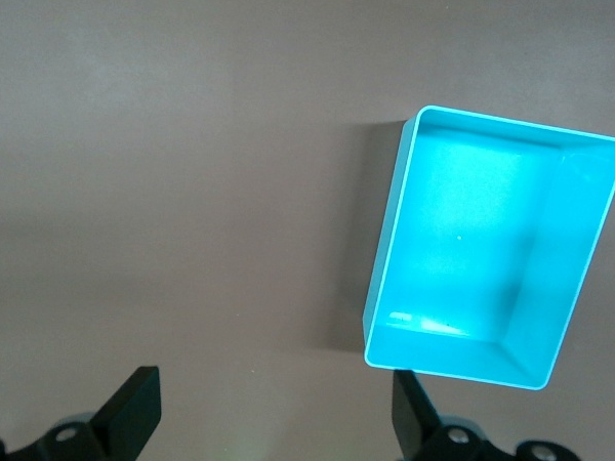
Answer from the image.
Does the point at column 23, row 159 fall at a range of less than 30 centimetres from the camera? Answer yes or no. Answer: no
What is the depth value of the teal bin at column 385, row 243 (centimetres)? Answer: approximately 46.9 centimetres
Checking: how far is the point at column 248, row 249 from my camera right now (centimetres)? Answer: approximately 56.6 centimetres
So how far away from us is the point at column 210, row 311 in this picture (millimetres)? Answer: approximately 589 millimetres
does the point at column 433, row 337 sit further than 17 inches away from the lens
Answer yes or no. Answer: yes
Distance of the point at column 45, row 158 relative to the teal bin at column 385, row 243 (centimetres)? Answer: approximately 46.9 centimetres
